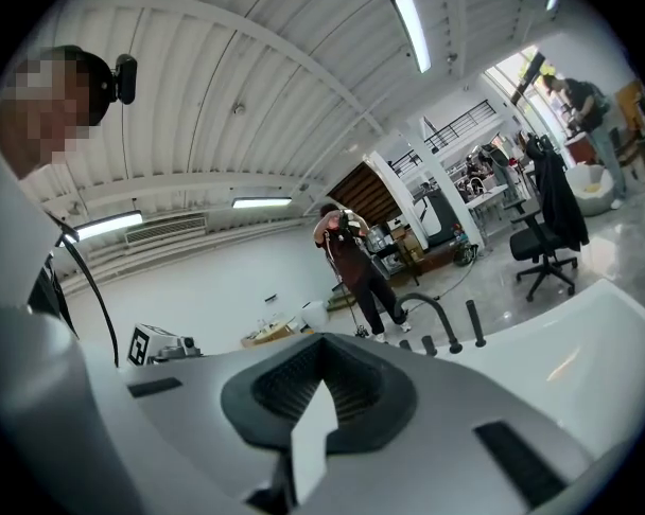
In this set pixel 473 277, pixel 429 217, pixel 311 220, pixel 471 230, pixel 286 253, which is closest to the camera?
pixel 473 277

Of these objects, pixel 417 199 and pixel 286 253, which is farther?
pixel 286 253

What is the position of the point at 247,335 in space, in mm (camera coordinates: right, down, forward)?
(-1370, 1435, 2654)

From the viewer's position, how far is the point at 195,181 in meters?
1.511

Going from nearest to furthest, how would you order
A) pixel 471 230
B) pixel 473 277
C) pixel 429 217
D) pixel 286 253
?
pixel 473 277, pixel 471 230, pixel 429 217, pixel 286 253

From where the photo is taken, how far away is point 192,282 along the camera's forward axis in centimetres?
240.0

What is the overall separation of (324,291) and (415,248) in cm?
254.5

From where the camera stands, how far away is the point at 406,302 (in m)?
2.180

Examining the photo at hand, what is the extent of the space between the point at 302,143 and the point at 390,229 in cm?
280.8

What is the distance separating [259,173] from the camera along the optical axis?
7.410 feet

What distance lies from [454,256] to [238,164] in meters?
3.497

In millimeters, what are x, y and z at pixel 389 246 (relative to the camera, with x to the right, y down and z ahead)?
(1138, -186, 2602)

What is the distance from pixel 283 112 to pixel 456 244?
10.485 ft

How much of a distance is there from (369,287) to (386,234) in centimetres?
267.4

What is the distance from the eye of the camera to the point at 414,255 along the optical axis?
291.1 cm

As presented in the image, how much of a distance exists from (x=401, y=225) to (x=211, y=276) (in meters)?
4.177

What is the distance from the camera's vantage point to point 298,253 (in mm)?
4336

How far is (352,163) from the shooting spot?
295.3 centimetres

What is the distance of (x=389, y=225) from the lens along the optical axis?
149.98 inches

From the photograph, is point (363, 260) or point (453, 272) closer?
point (363, 260)

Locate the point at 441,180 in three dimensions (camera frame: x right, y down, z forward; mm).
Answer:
(2002, -1284, 2178)

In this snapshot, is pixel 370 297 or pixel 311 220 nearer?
pixel 370 297

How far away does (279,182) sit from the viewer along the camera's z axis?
8.224 ft
